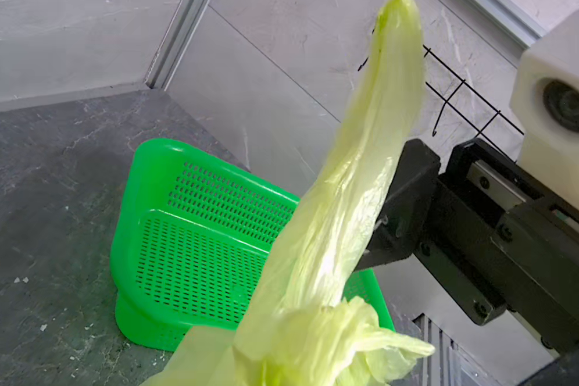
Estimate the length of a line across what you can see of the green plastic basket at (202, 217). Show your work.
Real span ~ 25.6 cm
Edges: (135, 343), (224, 162)
Apparent span = sqrt((224 - 135)**2 + (343 - 162)**2) = 202 px
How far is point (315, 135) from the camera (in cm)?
76.9
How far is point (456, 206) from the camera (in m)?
0.190
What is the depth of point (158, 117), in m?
0.731
